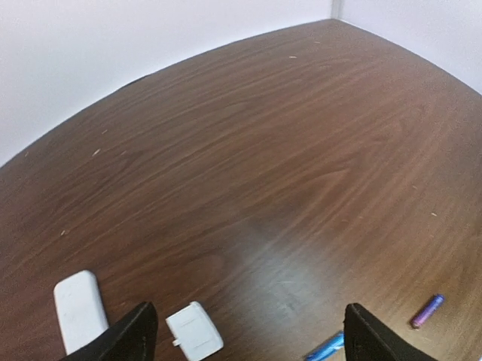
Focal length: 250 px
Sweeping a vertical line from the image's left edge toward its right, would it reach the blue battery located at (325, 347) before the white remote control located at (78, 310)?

No.

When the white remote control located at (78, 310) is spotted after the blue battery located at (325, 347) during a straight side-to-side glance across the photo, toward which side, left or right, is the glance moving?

Left.

